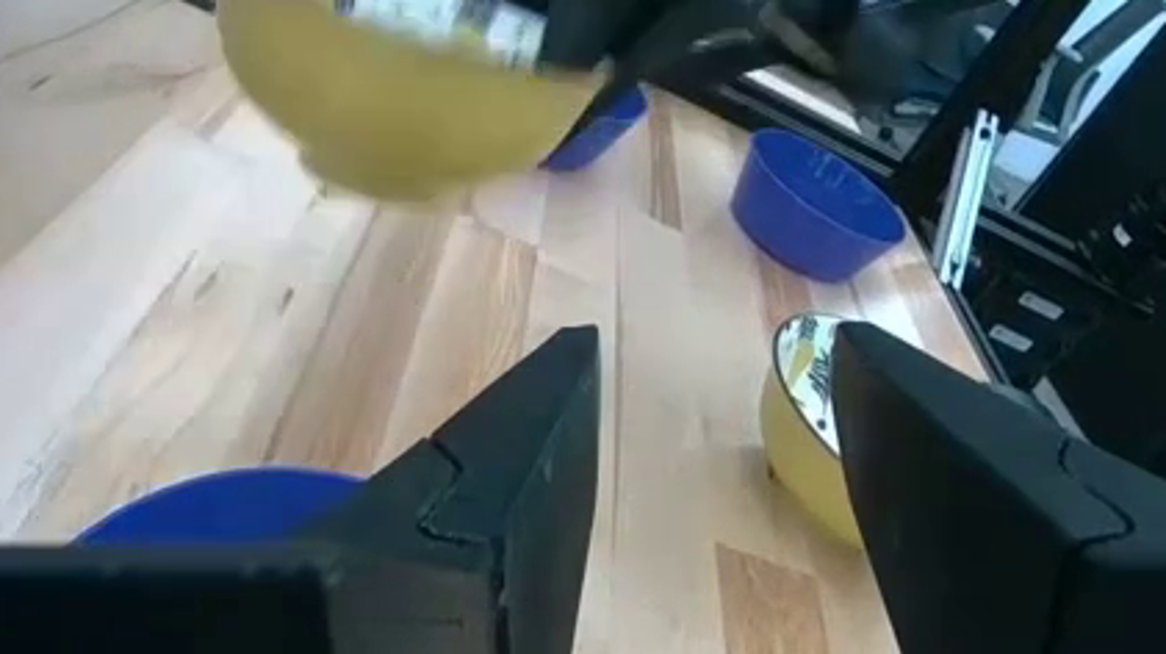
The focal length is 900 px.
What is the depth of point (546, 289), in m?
0.424
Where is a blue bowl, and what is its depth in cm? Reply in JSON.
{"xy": [793, 231], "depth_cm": 56.3}
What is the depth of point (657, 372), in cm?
41.6
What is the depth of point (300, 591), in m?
0.035
